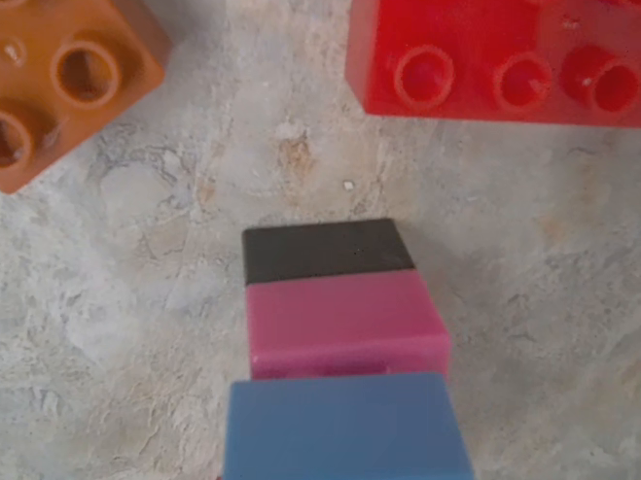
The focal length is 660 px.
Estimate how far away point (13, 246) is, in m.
0.13
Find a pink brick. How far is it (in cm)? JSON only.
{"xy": [355, 325], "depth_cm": 10.7}
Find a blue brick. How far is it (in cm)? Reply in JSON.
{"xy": [348, 478], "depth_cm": 8.2}
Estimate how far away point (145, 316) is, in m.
0.14
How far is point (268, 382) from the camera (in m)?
0.10
